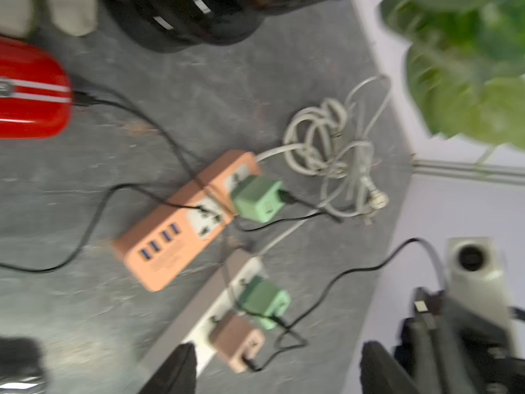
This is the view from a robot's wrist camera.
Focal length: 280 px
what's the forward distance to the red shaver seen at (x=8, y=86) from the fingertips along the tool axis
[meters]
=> 0.111 meters from the fingertips.
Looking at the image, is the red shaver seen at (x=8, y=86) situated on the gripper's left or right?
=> Left, judging by the image.
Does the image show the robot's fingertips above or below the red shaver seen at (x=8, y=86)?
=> In the image, the robot's fingertips are below the red shaver seen at (x=8, y=86).
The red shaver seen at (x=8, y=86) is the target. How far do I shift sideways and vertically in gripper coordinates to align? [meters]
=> It's 0.154 meters to the left and 0.069 meters up in the gripper's frame.
